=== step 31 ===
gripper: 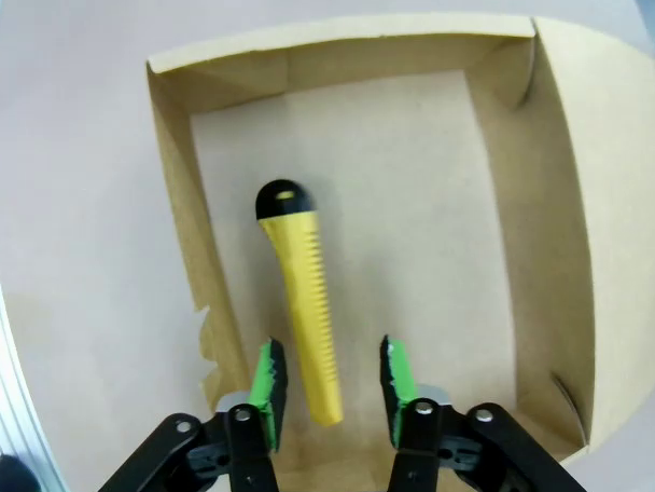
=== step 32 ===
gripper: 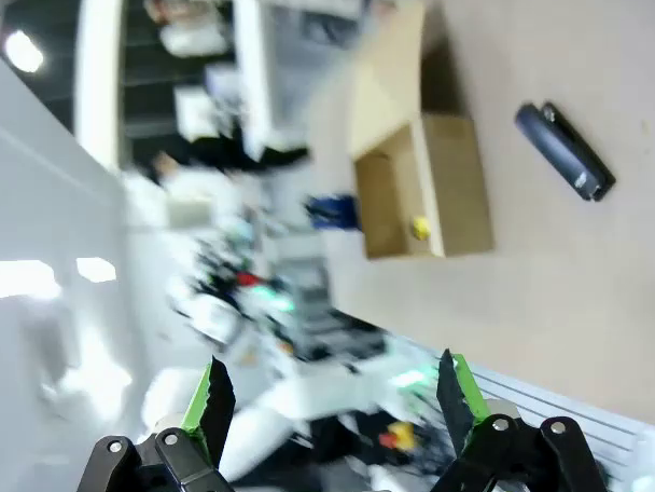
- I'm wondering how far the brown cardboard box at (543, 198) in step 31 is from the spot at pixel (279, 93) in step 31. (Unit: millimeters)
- 163 millimetres.
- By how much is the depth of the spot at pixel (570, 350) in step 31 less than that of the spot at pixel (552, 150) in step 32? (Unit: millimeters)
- 140 millimetres.
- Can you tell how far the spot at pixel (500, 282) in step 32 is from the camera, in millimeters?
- 491 millimetres.
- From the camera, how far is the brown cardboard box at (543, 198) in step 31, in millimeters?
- 192 millimetres.
